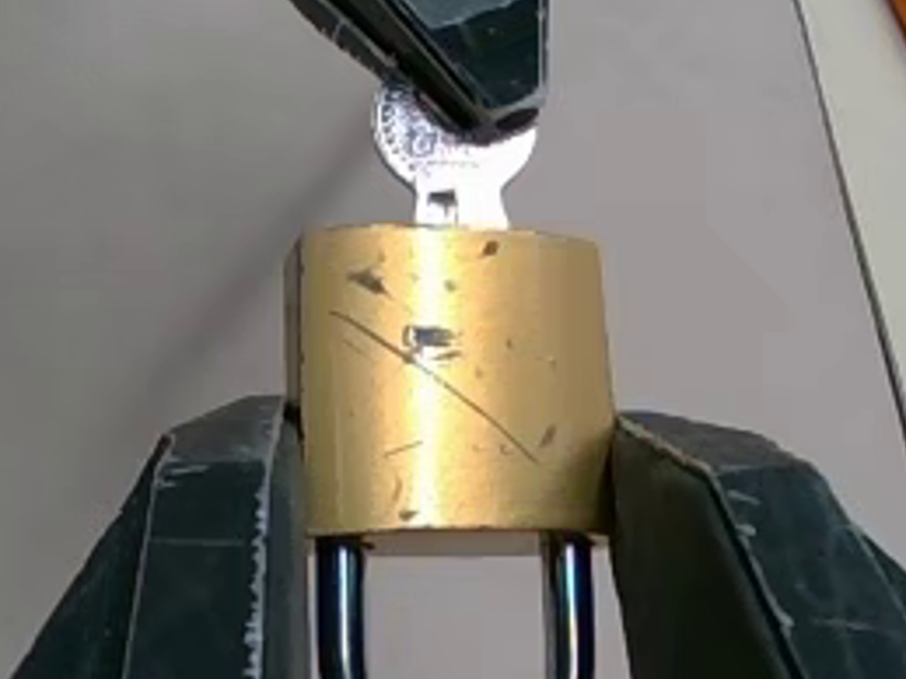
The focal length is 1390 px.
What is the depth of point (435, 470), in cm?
10.6
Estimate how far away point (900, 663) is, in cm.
7.1
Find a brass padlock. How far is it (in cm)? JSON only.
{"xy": [449, 390], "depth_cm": 10.7}
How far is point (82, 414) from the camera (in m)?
0.223
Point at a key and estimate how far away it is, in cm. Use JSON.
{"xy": [449, 166], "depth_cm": 11.7}
